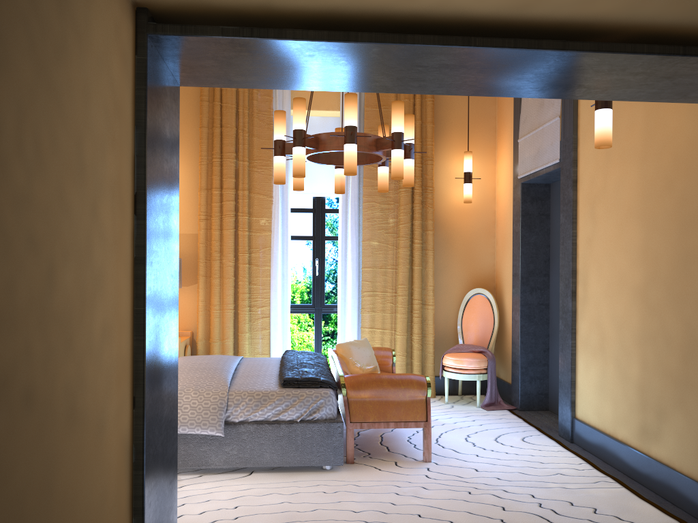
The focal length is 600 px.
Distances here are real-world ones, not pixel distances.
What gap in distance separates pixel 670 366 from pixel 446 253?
319 centimetres

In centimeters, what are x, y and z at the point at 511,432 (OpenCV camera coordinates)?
(132, 129, 490)

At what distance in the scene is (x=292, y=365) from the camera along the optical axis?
448 cm

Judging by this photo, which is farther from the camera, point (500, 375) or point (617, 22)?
point (500, 375)

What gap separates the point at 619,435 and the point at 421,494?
4.84 ft

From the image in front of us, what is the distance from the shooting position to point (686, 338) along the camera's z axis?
11.0ft

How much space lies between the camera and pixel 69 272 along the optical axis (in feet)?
4.82

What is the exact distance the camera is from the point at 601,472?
13.0 ft

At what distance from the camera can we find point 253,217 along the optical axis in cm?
613

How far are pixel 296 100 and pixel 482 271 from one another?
3233mm

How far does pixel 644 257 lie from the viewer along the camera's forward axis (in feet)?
12.3

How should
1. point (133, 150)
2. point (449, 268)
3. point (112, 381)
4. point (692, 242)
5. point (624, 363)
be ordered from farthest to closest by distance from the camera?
1. point (449, 268)
2. point (624, 363)
3. point (692, 242)
4. point (133, 150)
5. point (112, 381)

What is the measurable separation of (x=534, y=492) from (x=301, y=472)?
4.72 feet

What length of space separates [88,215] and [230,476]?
2.64m

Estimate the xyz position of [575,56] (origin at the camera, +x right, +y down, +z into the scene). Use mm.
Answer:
(840, -806, 2239)

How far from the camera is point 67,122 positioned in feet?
4.74

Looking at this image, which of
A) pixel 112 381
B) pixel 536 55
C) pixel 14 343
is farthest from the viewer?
pixel 536 55

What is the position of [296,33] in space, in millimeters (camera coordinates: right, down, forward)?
(-183, -836, 2094)

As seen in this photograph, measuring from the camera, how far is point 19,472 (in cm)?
121

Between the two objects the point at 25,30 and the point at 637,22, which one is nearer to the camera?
the point at 25,30

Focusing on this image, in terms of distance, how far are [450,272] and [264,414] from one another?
3.22 meters

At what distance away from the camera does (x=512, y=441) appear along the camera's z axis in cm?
464

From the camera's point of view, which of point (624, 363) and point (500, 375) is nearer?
point (624, 363)
